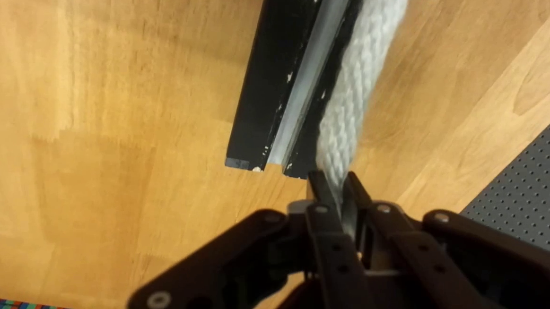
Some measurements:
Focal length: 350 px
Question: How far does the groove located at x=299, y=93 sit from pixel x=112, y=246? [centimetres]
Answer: 28.6 centimeters

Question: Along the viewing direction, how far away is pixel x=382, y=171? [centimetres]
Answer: 31.7 centimeters

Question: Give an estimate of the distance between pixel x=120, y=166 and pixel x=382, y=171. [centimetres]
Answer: 23.3 centimeters

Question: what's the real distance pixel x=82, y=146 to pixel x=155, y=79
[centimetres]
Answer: 9.4 centimeters

